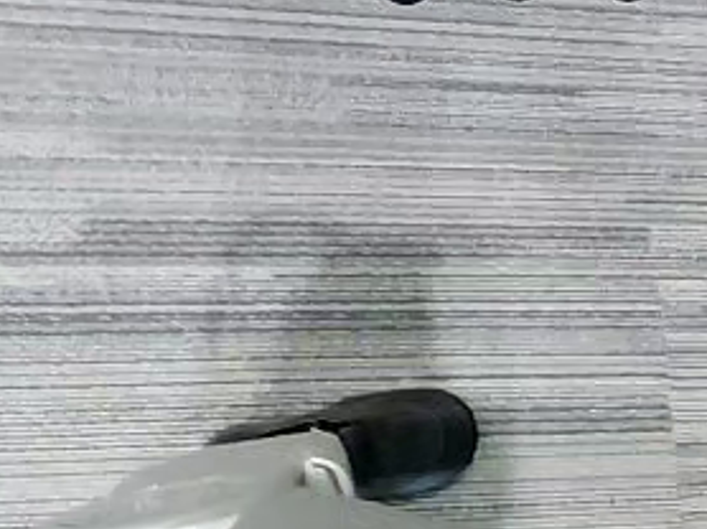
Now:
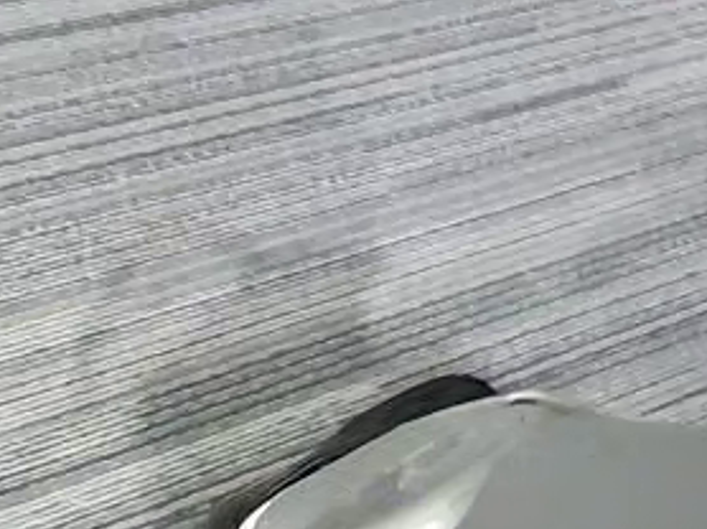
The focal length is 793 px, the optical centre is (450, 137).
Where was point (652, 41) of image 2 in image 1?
[622, 65]
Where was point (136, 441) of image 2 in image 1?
[68, 250]
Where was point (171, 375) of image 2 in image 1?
[112, 209]
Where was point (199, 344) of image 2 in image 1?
[142, 193]
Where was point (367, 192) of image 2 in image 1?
[320, 117]
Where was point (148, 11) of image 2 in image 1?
out of view
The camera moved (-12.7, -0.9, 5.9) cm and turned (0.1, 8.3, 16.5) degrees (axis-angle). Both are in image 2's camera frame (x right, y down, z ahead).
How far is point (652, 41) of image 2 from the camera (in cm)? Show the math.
Same point in image 1: (622, 65)
Lens distortion: small
Without the rotation = (622, 65) rotated by (-0.1, -8.3, -16.5) degrees = (480, 39)
Parallax in x = 480 - 652 = -172 px
Pixels from centre = 480 - 450 = 30 px
Depth = (focal length × move right - pixels from centre × move ahead) / parallax = (793 × (-12.7) - 30 × 5.9) / (-172) = (-10071.1 - 177) / (-172) = -10248.1 / (-172) = 59.6 cm
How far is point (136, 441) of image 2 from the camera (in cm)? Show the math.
Same point in image 1: (68, 250)
Lens distortion: small
Without the rotation = (68, 250) rotated by (-0.1, -8.3, -16.5) degrees = (-30, 391)
Parallax in x = -30 - 136 = -166 px
Pixels from centre = -30 - 450 = -480 px
Depth = (focal length × move right - pixels from centre × move ahead) / parallax = (793 × (-12.7) - (-480) × 5.9) / (-166) = (-10071.1 - (-2832)) / (-166) = -7239.1 / (-166) = 43.6 cm
